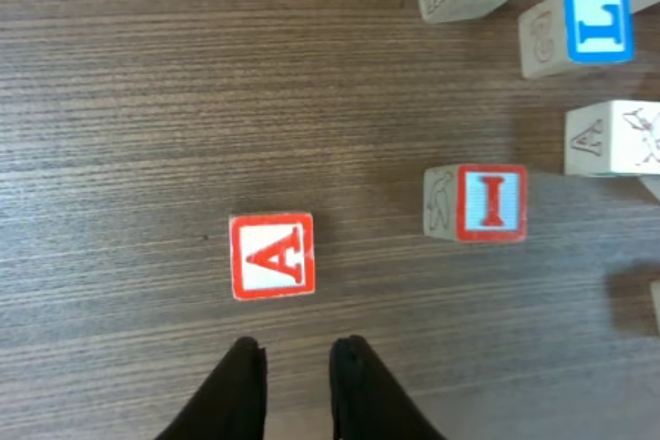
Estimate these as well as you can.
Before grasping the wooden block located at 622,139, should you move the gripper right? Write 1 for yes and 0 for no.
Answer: 1
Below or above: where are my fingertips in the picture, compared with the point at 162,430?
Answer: Above.
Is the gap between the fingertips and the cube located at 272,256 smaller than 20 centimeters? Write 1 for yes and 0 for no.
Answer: 1
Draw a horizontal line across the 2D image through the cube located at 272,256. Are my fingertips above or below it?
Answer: Below.
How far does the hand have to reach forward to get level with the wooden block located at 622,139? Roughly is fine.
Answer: 11 centimeters.
